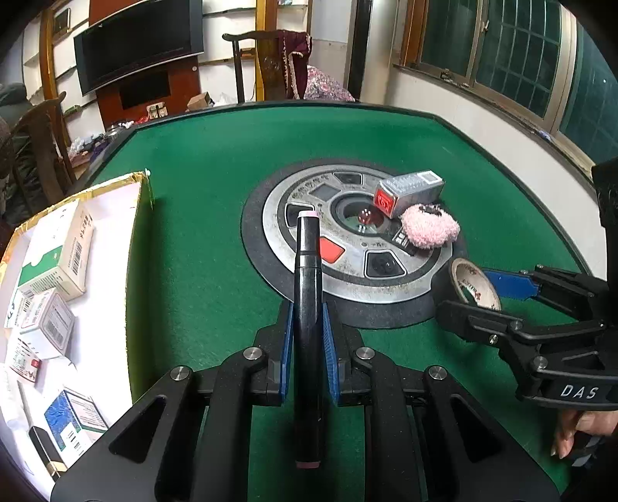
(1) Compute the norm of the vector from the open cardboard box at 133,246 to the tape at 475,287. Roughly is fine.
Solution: 25 centimetres
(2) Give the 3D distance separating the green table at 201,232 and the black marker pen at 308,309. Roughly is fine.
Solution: 14 centimetres
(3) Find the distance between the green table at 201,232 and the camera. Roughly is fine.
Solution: 20 centimetres
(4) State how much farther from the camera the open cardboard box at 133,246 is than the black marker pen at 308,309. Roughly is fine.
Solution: 2 centimetres
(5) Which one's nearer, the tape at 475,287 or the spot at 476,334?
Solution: The spot at 476,334
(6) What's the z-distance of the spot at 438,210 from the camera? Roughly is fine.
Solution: 20 centimetres
